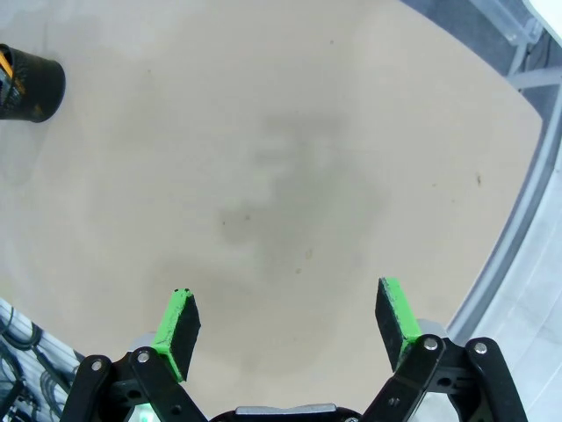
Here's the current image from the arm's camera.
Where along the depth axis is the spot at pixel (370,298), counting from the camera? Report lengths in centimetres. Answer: Approximately 36 cm
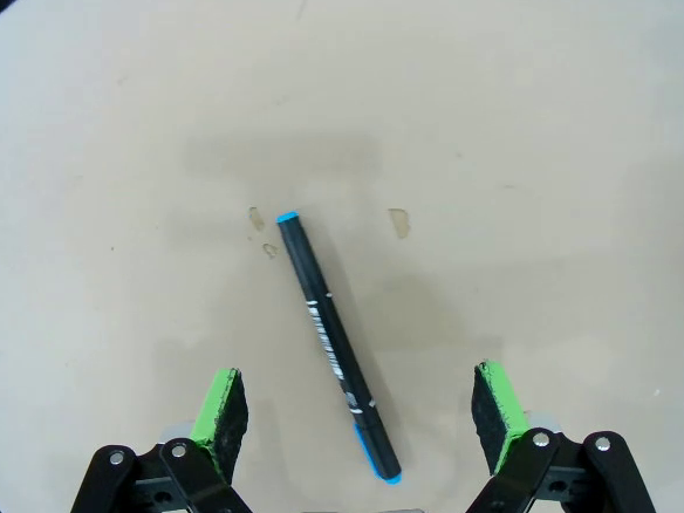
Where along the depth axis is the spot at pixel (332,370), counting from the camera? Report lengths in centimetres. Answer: Approximately 17 cm
